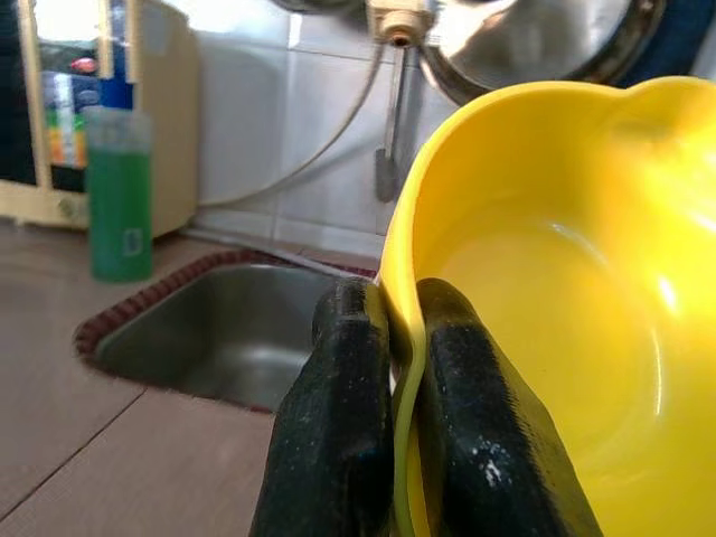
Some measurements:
- Would you say point column 152, row 33 lies more than 0.2 m from where the camera is?
- Yep.
- Would you say point column 38, row 197 lies more than 0.7 m from where the camera is?
- Nope.
- Would you say point column 68, row 190 lies more than 1 m from where the camera is?
- Nope.
- Would you say point column 675, row 336 lies more than 0.4 m from where the camera is?
- Nope.
- Would you say point column 417, row 21 lies more than 0.3 m from where the camera is?
- Yep.
- Would you say point column 318, row 252 lies more than 0.3 m from where the camera is?
- Yep.
- how far between point column 417, row 21 and point column 318, row 252
Tell me briefly.
- Point column 417, row 21 and point column 318, row 252 are 0.352 m apart.
- Is point column 365, row 187 more than 1 m from where the picture was taken?
- Nope.
